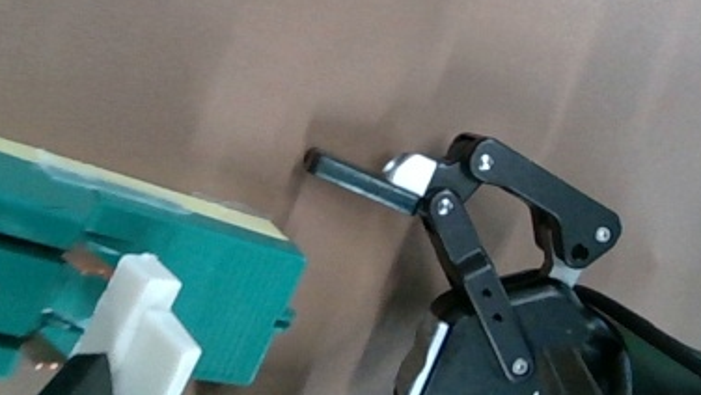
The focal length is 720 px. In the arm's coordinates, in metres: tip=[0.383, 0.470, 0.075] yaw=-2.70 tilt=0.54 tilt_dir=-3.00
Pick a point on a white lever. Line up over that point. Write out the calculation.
White lever: at (150, 345)
Going straight down, the gripper lands at: (246, 267)
Offset right in the picture ≈ -0.037 m
Offset up in the picture ≈ 0.015 m (measured in the arm's xy plane; from this camera angle, the point appears below the landing spot)
Picture right, in the arm's axes = (cos(yaw), sin(yaw)) = (cos(-2.70), sin(-2.70)) = (-0.904, -0.427)
Picture up, in the arm's axes = (-sin(yaw), cos(yaw)) = (0.427, -0.904)
Move = offset right × picture right + offset up × picture up = -0.037 × (-0.904, -0.427) + 0.015 × (0.427, -0.904) = (0.040, 0.002) m
Target = tip + move = (0.383, 0.470) + (0.040, 0.002) = (0.423, 0.472) m
Length of the move = √(0.040² + 0.002²) = 0.040 m
Lined up before moving (within 0.02 m)? 0.040 ≥ 0.02, so no
